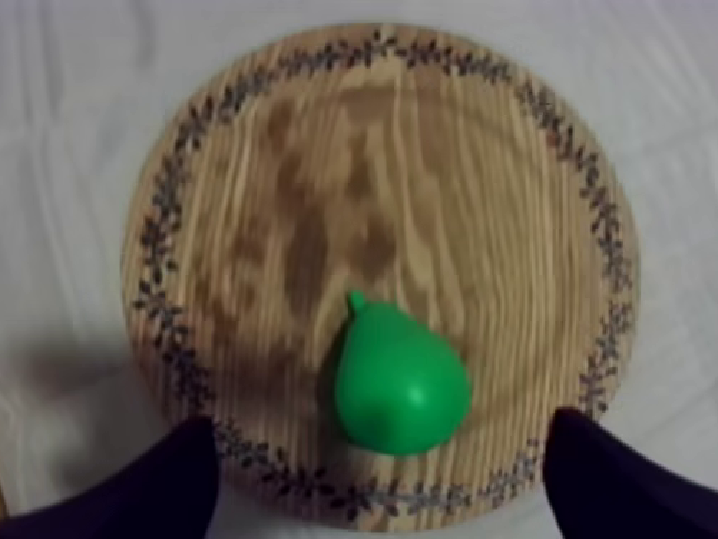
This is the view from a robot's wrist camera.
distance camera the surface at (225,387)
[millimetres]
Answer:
around 306 millimetres
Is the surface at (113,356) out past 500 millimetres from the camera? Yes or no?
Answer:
no
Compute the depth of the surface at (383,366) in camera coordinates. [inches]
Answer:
around 10.6 inches
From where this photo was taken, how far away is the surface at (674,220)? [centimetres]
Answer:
around 34.8 centimetres
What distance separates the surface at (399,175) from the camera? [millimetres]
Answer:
around 335 millimetres
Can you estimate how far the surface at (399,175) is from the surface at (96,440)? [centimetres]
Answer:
around 24.5 centimetres
